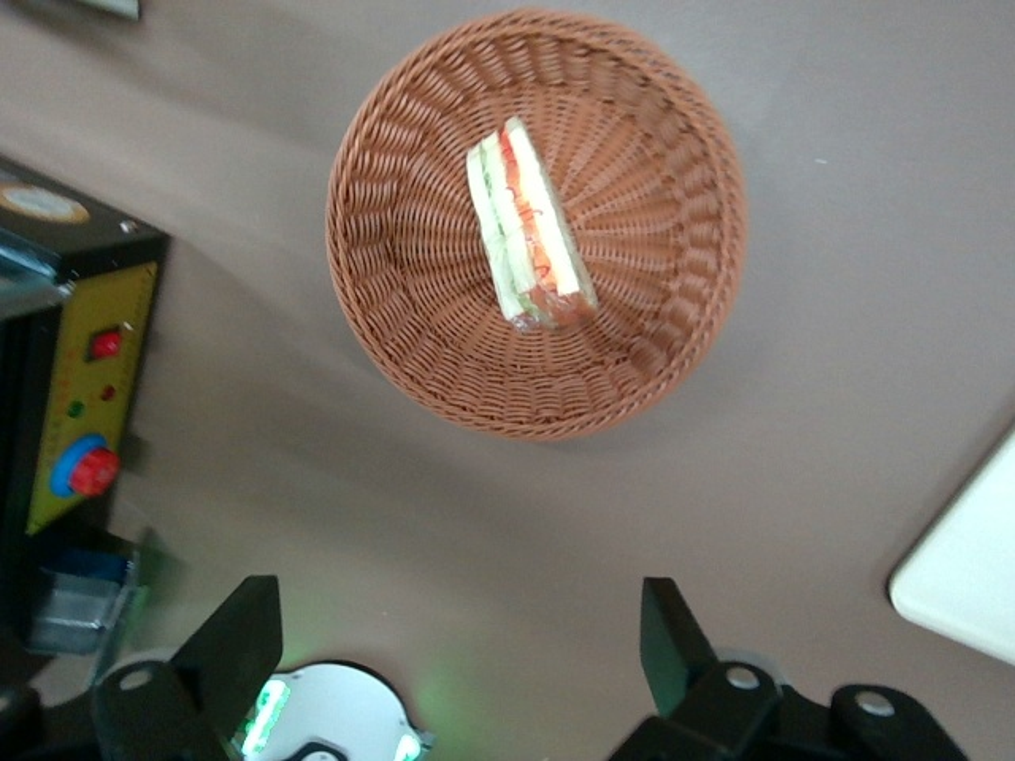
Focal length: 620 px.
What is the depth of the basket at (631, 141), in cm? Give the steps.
True size: about 28.8 cm
Opposite edges: (327, 224), (744, 224)
Apparent size = 744 - 327 = 417 px
Distance from the camera = focal length * true size / apparent size = 620 * 28.8 / 417 = 42.8 cm
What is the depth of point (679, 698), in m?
0.115
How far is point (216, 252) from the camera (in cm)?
51.1
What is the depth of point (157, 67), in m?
0.464
